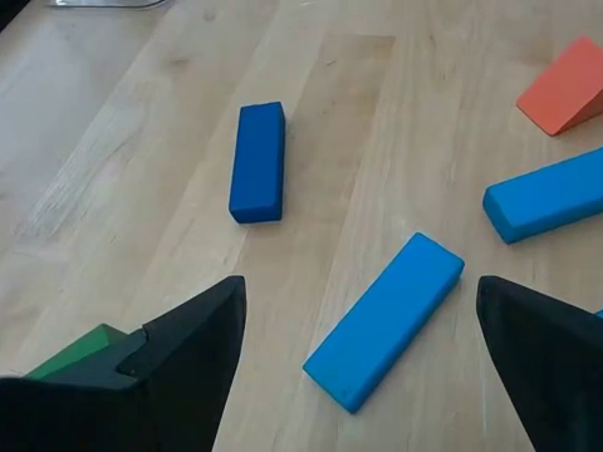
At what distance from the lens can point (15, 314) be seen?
21.6cm

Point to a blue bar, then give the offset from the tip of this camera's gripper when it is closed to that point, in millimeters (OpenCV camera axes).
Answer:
(385, 322), offset (18, 18, 50)

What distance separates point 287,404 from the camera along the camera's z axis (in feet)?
0.542

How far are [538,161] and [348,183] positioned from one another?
95 mm

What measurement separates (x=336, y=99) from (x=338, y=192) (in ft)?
0.225

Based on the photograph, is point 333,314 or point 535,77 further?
point 535,77

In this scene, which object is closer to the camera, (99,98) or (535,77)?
(535,77)

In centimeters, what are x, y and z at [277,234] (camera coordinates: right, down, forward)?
(-1.2, 0.4, 20.7)

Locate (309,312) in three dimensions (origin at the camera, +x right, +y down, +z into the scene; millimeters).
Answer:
(4, 39, 183)

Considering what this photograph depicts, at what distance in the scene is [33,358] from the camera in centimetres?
20.0

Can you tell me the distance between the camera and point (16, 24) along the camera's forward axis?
37.5cm

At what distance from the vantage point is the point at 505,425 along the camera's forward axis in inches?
5.71

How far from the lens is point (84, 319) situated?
0.206 m

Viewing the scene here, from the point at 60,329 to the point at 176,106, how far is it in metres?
0.152

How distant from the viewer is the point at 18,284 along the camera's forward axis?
0.740 feet

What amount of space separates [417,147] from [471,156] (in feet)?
0.092

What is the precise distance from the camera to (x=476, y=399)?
15.1 cm

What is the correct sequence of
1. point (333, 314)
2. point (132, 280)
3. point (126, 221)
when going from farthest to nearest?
1. point (126, 221)
2. point (132, 280)
3. point (333, 314)
